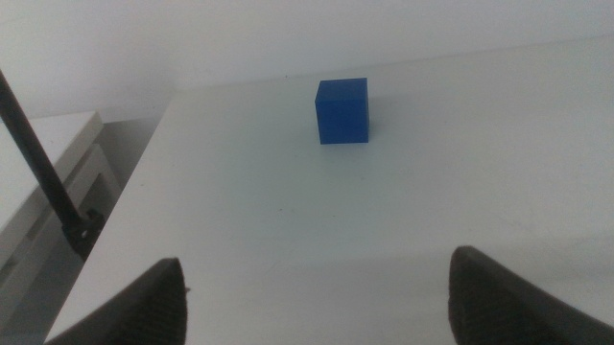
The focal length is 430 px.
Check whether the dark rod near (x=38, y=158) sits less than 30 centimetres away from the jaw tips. No.
